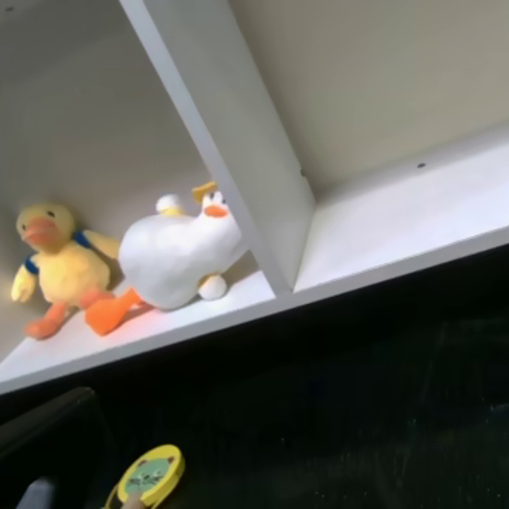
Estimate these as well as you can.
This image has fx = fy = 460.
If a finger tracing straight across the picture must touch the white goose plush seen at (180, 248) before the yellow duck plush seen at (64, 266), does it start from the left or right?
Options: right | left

right

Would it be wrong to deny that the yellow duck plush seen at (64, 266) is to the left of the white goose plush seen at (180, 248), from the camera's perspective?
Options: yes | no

yes

